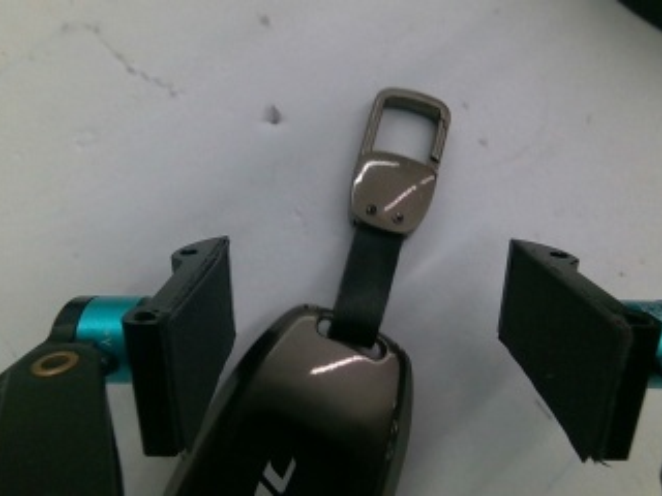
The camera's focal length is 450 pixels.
1. Is the short black strap more distant from the camera than 20 cm? Answer yes or no.
no
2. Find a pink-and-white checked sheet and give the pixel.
no pink-and-white checked sheet in view
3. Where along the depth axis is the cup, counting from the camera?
not found
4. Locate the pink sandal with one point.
no pink sandal visible
5. Can the camera see the clip right now? Answer yes or no.
yes
6. Less than 17 cm from the camera: is that where pixel (69, 50) is? Answer yes or no.
yes
7. How much distance separates the camera from pixel (433, 23)?
about 13.6 cm
